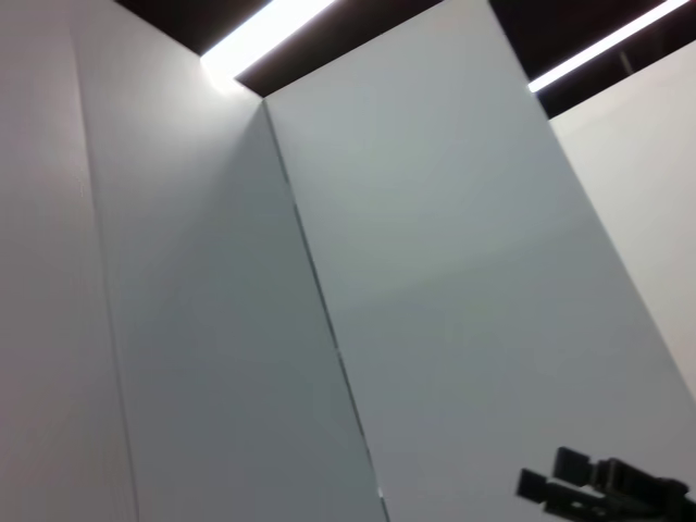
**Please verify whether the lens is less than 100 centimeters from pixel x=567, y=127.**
no

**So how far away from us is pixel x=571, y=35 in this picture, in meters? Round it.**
approximately 4.31 meters

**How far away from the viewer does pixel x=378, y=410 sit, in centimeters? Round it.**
approximately 97 centimeters

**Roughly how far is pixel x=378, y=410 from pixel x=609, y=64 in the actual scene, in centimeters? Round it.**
approximately 410 centimeters

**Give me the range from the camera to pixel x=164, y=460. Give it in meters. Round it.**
approximately 0.64 meters

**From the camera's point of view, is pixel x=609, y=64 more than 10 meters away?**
no

